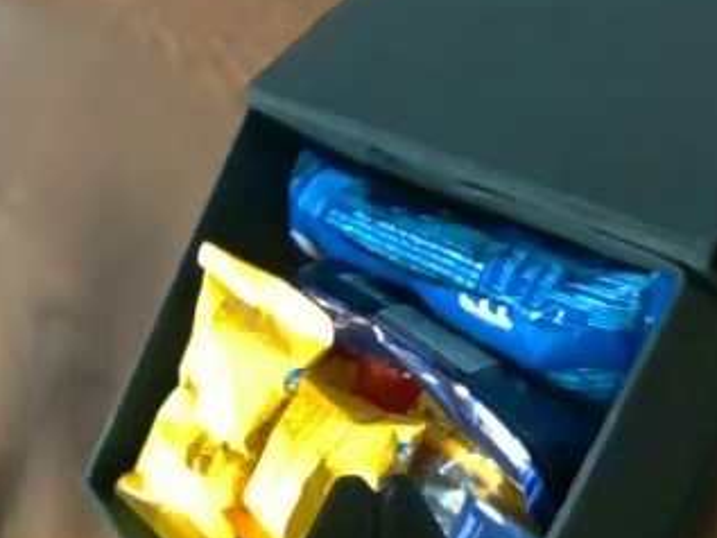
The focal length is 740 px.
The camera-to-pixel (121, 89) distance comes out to 554 mm.
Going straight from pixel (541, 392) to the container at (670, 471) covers 43 mm.
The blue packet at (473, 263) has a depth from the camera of 212 mm.
